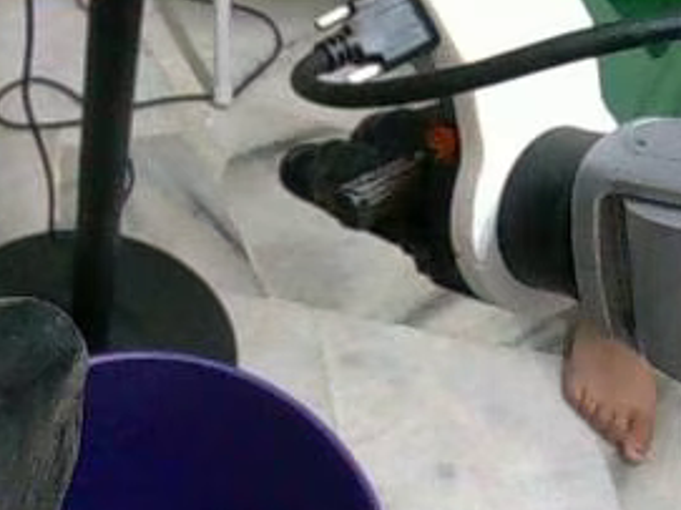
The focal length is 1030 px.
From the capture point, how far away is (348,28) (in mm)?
263

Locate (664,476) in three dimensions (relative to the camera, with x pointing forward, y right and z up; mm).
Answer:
(1132, 363, -248)

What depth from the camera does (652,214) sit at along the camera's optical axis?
0.794 ft

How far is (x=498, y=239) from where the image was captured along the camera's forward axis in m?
0.284

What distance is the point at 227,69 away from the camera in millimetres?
1271

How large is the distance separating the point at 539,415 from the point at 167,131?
0.550 m

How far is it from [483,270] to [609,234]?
41 mm

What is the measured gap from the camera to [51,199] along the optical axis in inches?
43.78

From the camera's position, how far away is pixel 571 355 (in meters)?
1.185

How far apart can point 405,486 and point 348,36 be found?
810 millimetres

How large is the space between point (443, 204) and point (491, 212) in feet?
0.080

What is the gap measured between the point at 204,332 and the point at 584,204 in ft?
2.651

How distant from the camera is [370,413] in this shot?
3.478ft

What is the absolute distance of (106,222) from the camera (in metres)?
0.863

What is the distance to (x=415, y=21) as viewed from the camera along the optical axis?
261 millimetres

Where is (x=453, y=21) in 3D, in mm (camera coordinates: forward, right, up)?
(258, 28, 58)

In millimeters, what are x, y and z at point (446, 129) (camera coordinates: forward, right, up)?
(288, 30, 35)
